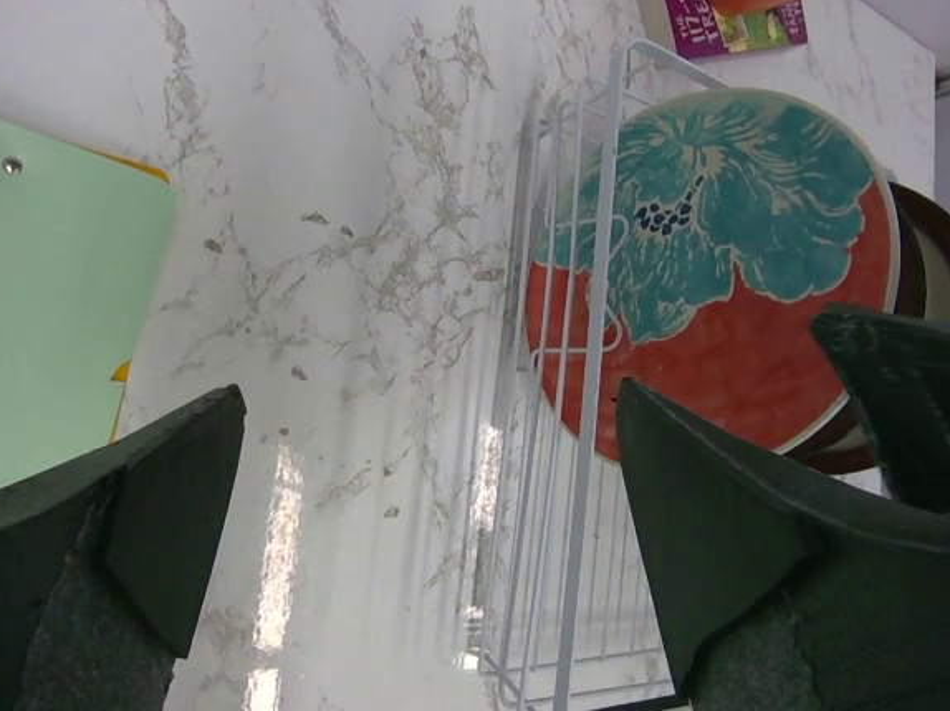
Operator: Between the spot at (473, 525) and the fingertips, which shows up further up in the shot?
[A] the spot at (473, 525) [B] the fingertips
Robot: [B]
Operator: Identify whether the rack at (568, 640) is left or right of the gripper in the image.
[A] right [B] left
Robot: [A]
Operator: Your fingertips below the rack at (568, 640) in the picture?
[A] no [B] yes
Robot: [A]
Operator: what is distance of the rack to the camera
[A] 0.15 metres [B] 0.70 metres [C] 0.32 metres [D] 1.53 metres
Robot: [C]
